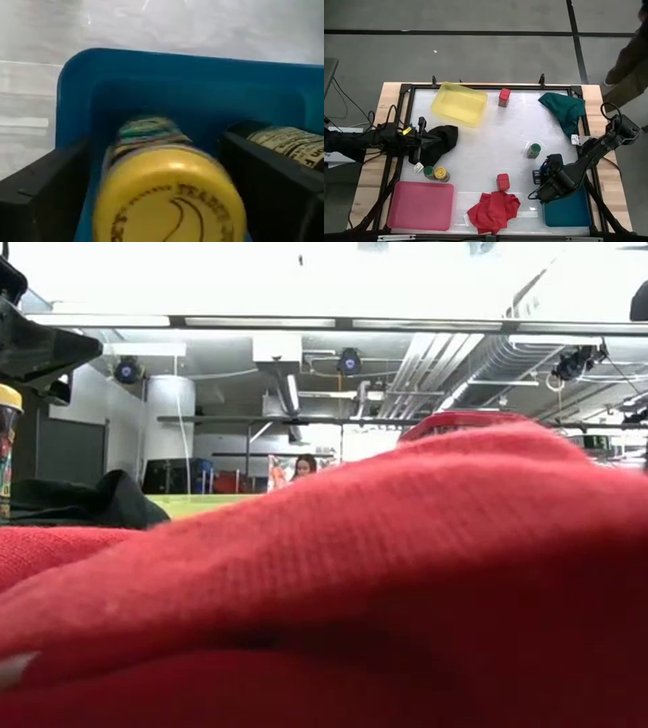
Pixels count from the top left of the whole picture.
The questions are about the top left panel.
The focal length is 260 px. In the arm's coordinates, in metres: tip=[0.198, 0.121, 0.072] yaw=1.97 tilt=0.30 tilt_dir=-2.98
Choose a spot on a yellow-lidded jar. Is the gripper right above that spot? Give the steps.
Yellow-lidded jar: at (167, 194)
Where the gripper would land: (159, 143)
Offset right in the picture ≈ -0.005 m (measured parallel to the ground, though from here the point appears right of the landing spot)
Offset up in the picture ≈ -0.003 m
Picture right, in the arm's axes = (cos(yaw), sin(yaw)) = (cos(1.97), sin(1.97)) = (-0.389, 0.921)
Picture up, in the arm's axes = (-sin(yaw), cos(yaw)) = (-0.921, -0.389)
Move = offset right × picture right + offset up × picture up = -0.005 × (-0.389, 0.921) + (-0.003) × (-0.921, -0.389) = (0.005, -0.003) m
Goal = tip + move = (0.198, 0.121) + (0.005, -0.003) = (0.203, 0.118) m
Distance to move = √(0.005² + (-0.003)²) = 0.006 m
Lined up (within 0.02 m)? 0.006 < 0.02, so yes
